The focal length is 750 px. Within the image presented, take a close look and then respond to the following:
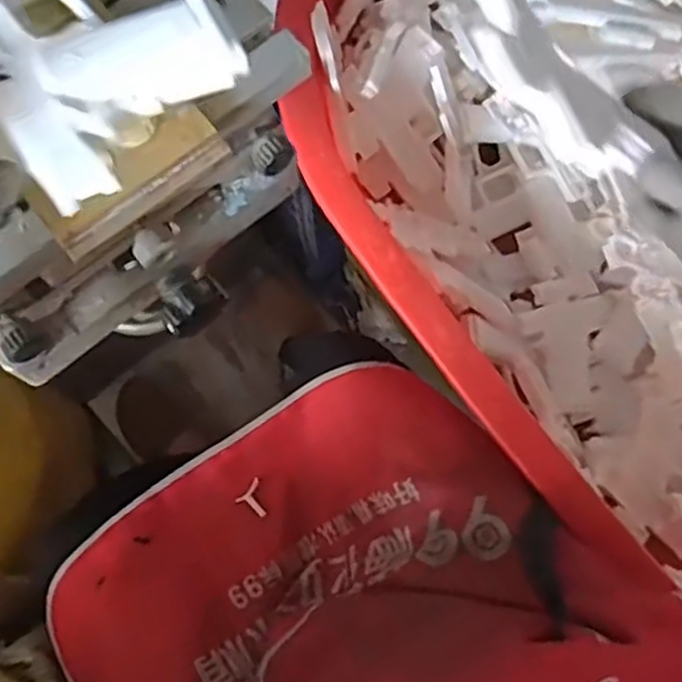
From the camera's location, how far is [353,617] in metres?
0.566

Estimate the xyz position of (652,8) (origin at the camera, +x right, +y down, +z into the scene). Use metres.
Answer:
(0.291, -0.311, 0.702)

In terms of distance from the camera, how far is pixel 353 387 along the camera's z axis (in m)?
0.623

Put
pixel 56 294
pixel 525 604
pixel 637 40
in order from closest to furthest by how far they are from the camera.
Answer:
pixel 56 294, pixel 525 604, pixel 637 40

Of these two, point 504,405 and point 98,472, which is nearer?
point 504,405

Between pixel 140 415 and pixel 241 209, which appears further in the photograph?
pixel 140 415

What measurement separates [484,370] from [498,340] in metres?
0.119

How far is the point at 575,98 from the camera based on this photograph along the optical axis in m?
0.395

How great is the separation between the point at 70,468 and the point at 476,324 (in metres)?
0.586

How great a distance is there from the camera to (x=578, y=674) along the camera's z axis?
1.254ft

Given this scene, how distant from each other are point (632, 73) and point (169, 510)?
0.552 meters

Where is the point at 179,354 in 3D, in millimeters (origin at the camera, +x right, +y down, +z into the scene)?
(-244, 21, 1122)

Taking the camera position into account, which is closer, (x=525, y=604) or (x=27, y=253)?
(x=27, y=253)

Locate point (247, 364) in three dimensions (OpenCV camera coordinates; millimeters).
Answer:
(-144, 36, 1153)

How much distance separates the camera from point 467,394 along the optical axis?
0.599 meters

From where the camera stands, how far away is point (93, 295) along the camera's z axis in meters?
0.402

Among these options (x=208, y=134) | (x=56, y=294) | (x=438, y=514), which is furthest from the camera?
(x=438, y=514)

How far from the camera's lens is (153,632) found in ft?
1.901

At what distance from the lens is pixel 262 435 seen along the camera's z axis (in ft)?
2.223

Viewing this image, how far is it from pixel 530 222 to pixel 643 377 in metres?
0.187

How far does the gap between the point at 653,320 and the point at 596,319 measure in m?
0.057

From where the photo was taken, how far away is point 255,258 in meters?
1.159

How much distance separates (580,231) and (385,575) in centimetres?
39.4
